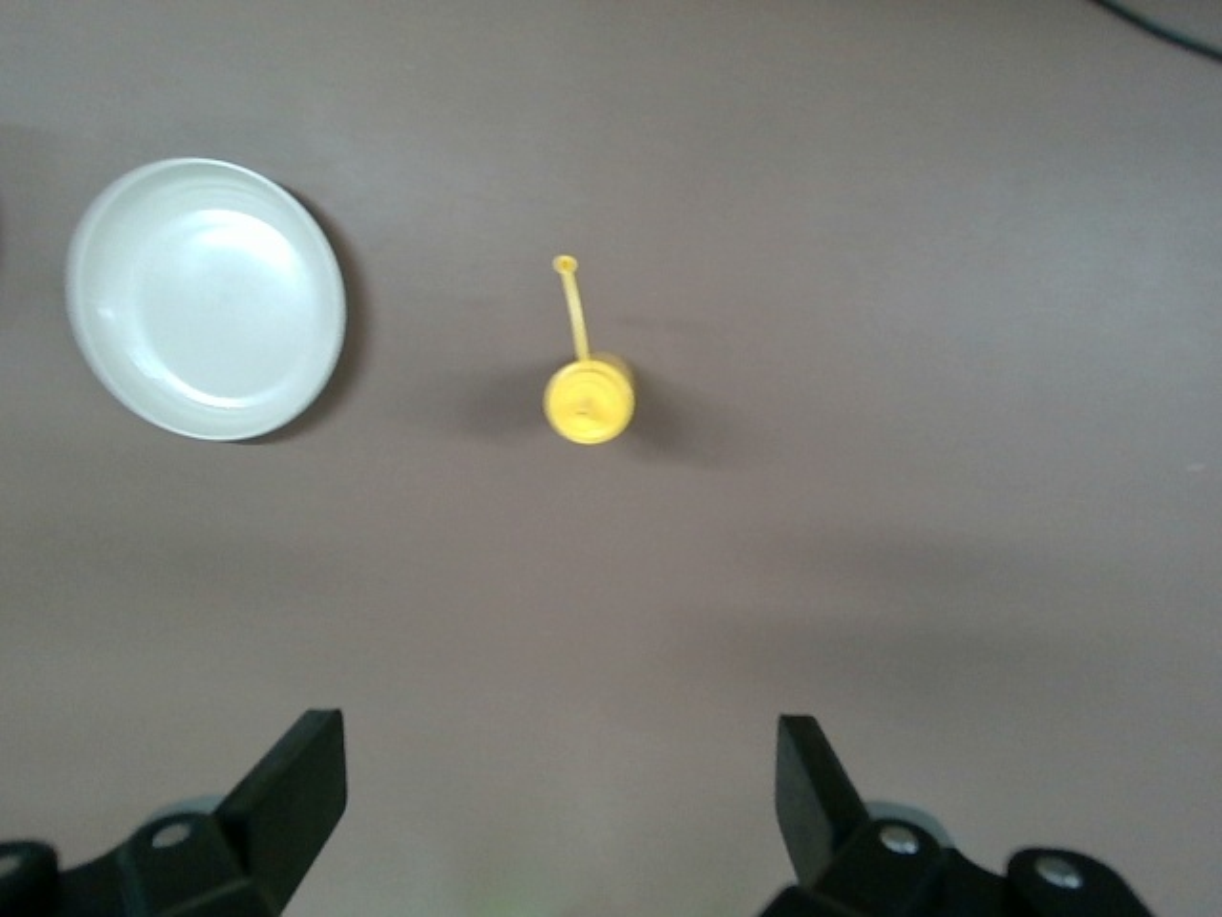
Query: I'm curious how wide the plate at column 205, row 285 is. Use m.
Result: The plate at column 205, row 285: about 0.202 m.
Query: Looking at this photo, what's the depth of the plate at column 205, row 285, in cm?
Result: I'd estimate 54.6 cm.
